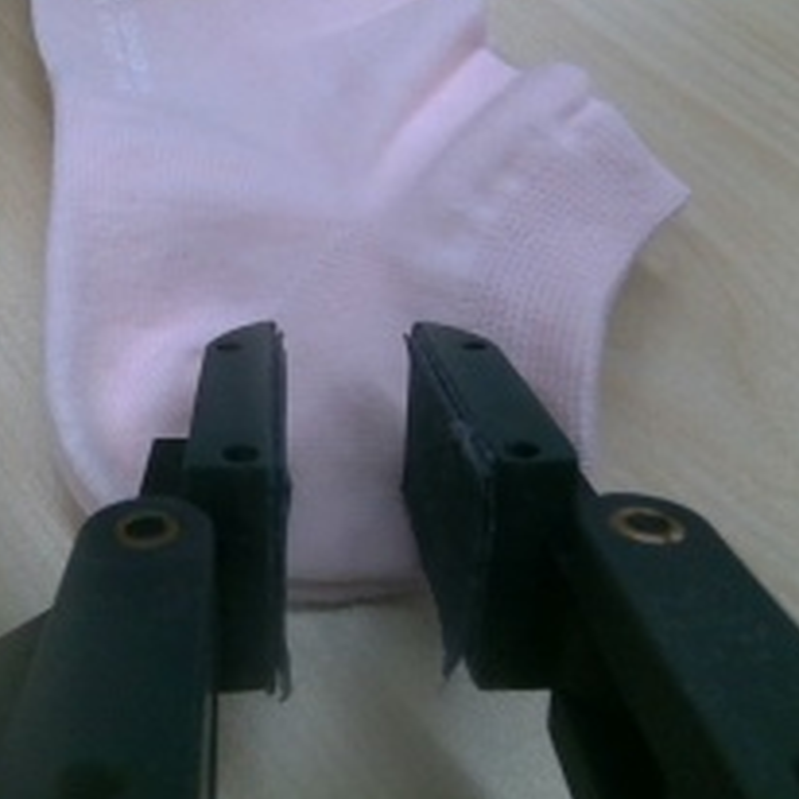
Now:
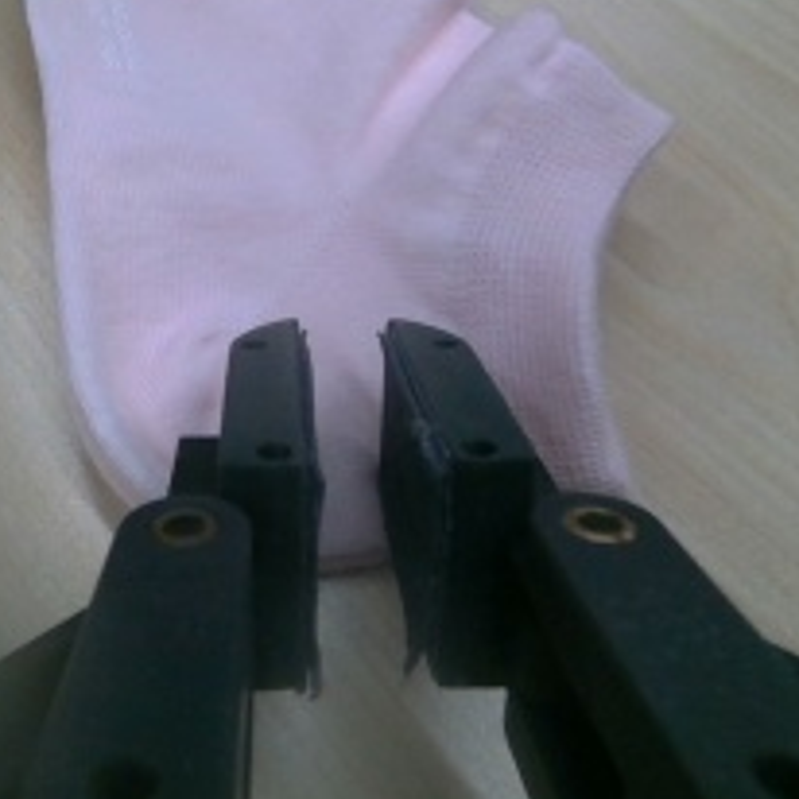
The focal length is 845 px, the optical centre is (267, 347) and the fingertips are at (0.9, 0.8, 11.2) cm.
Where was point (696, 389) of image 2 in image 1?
[649, 453]
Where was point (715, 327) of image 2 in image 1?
[667, 386]
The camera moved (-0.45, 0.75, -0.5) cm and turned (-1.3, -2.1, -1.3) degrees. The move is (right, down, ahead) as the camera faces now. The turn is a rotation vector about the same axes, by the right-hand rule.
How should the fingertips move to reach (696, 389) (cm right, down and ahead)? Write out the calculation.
Same point in image 1: (649, 453)
Lens distortion: small
With the camera's turn undone = (649, 453) rotated by (1.3, 2.1, 1.3) degrees = (683, 444)
Parallax in y = 444 - 389 = 55 px
Pixels from centre = 444 - 347 = 97 px
Depth = (focal length · move down - pixels from centre · move ahead) / parallax = (845 · 0.75 - 97 · (-0.5)) / 55 = (633.75 - (-48.5)) / 55 = 682.25 / 55 = 12.4 cm
Right of the camera = (x - centre x) · depth / focal length = (696 - 267) · 12.4 / 845 = 6.3 cm
Down from the camera = (y - centre y) · depth / focal length = (389 - 347) · 12.4 / 845 = 0.6 cm
Offset = (right, down, depth) - fingertips = (6.3, 0.6, 12.4) - (0.9, 0.8, 11.2) = (5.4, -0.2, 1.2) cm
Would closing now pinch that exact spot? no
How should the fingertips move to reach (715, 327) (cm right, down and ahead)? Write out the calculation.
Same point in image 1: (667, 386)
Lens distortion: small
With the camera's turn undone = (667, 386) rotated by (1.3, 2.1, 1.3) degrees = (704, 377)
Parallax in y = 377 - 327 = 50 px
Pixels from centre = 377 - 347 = 30 px
Depth = (focal length · move down - pixels from centre · move ahead) / parallax = (845 · 0.75 - 30 · (-0.5)) / 50 = (633.75 - (-15)) / 50 = 648.75 / 50 = 13.0 cm
Right of the camera = (x - centre x) · depth / focal length = (715 - 267) · 13.0 / 845 = 6.9 cm
Down from the camera = (y - centre y) · depth / focal length = (327 - 347) · 13.0 / 845 = -0.3 cm
Offset = (right, down, depth) - fingertips = (6.9, -0.3, 13.0) - (0.9, 0.8, 11.2) = (6.0, -1.1, 1.8) cm
Would closing now pinch that exact spot? no
